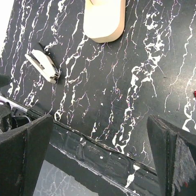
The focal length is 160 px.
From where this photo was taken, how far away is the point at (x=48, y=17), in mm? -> Approximately 552 mm.
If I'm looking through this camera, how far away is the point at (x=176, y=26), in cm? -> Approximately 34.9 cm.
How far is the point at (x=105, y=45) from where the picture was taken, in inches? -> Approximately 17.1 in.
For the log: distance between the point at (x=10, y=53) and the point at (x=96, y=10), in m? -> Approximately 0.390 m.
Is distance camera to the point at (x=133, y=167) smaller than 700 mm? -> Yes.
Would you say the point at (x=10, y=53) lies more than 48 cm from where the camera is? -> Yes.
